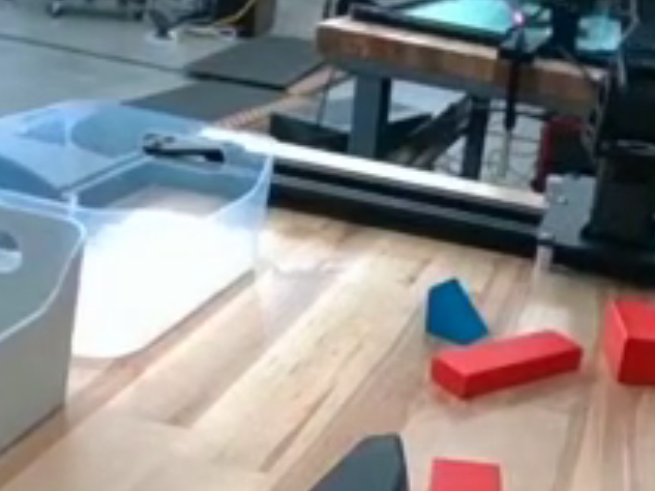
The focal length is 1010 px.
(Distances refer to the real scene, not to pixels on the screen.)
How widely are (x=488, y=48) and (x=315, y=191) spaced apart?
3.551ft

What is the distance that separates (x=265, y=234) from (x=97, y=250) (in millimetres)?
241

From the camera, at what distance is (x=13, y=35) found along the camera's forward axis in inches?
189.20

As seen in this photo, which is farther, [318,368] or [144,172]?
[144,172]

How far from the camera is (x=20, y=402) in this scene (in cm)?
46.6

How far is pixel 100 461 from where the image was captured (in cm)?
46.2

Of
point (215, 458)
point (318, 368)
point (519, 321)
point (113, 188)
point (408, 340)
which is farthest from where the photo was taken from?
point (113, 188)

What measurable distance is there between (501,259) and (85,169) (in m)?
0.291

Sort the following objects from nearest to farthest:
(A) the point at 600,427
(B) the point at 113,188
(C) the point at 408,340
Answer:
(A) the point at 600,427 < (C) the point at 408,340 < (B) the point at 113,188

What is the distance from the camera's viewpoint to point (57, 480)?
44.7 centimetres

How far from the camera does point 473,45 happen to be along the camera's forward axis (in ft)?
5.930

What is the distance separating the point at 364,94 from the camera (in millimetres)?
1812

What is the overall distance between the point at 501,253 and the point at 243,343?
25.8cm

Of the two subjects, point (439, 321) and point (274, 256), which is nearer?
point (439, 321)

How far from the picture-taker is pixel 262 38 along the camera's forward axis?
4.758m

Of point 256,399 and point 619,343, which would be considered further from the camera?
point 619,343

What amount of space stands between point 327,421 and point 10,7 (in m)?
4.973

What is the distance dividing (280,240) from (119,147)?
12.6cm

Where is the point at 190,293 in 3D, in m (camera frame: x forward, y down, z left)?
(0.610, 0.028, 0.073)

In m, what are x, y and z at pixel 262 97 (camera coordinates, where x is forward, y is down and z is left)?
(4.035, -0.548, 0.217)

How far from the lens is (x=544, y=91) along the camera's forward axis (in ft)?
5.704

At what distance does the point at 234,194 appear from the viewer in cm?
74.0

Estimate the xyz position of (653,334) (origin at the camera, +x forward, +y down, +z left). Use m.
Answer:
(0.564, 0.051, -0.188)
